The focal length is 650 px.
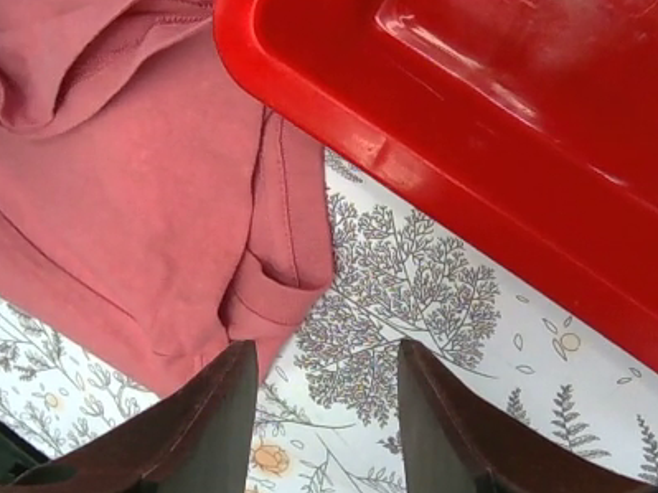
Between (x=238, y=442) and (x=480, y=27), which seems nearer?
(x=238, y=442)

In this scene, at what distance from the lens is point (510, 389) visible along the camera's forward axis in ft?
0.864

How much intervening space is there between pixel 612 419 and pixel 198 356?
17.9 cm

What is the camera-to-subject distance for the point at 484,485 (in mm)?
70

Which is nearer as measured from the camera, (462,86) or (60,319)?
(462,86)

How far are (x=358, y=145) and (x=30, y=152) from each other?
0.215 metres

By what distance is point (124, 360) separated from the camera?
1.075ft

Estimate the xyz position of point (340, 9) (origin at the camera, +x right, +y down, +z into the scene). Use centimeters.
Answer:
(0.4, -7.5, 20.9)

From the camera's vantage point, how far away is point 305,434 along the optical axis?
1.022ft

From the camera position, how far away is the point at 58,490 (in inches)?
2.55

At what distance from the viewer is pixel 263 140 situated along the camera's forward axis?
0.268m

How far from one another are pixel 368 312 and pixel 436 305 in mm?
30

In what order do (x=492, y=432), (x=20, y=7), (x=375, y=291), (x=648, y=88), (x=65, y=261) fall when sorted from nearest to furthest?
(x=492, y=432)
(x=648, y=88)
(x=375, y=291)
(x=20, y=7)
(x=65, y=261)

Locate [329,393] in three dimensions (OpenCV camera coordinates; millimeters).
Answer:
(0, 68, 298)

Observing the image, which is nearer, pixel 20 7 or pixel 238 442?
pixel 238 442

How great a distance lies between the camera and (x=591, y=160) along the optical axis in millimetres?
219

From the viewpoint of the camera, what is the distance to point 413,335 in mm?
272

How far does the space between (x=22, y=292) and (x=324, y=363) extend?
0.179 m

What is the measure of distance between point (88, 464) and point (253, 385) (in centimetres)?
6.3

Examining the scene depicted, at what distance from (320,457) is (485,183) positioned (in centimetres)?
19.1

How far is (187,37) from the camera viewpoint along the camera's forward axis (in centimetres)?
25.7

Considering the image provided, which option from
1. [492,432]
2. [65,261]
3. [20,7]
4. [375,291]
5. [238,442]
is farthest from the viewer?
[65,261]

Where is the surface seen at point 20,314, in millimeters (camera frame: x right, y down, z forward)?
(-174, 38, 363)
